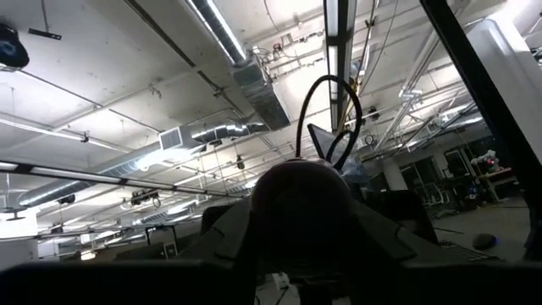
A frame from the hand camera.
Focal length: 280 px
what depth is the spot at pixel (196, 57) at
2.9 m.
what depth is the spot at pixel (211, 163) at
The depth is 5.2 m.
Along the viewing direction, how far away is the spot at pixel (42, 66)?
2.5 m from the camera.
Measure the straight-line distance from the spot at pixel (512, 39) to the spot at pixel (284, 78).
3.0 m
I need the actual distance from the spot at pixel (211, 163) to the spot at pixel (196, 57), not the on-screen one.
Estimated: 2.6 m.
